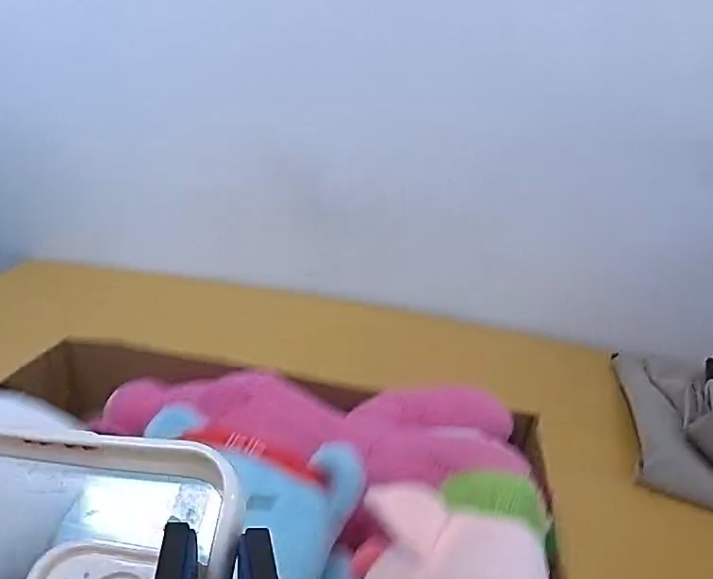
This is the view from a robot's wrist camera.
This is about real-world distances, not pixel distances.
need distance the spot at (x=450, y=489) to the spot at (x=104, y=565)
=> 0.200 m.
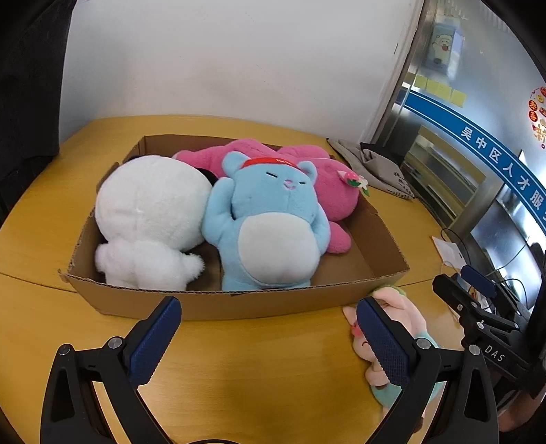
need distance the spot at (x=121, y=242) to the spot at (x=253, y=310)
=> 0.167 m.
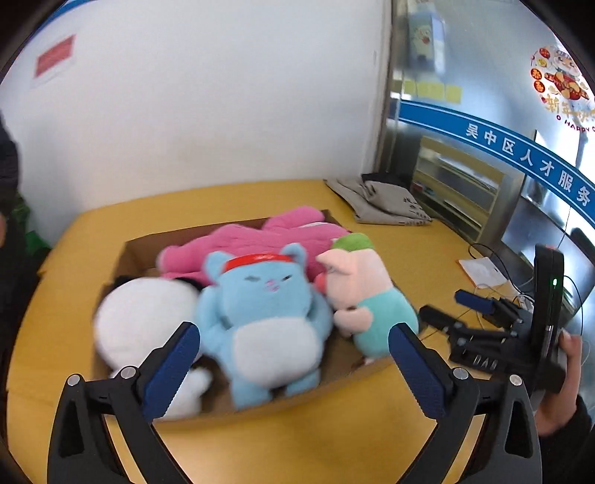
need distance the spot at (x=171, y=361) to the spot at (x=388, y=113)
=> 1.135 m.
